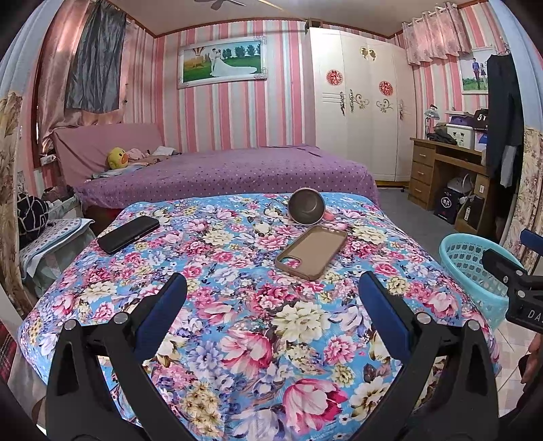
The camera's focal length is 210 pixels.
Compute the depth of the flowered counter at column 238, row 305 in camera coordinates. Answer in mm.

238 mm

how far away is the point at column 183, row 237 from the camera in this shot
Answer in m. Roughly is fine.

0.40 m

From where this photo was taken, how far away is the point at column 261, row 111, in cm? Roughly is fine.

275 cm

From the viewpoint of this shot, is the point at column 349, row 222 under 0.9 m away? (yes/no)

yes

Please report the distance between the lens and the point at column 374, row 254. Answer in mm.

322 mm

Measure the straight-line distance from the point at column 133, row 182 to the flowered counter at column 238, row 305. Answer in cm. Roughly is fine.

124 cm

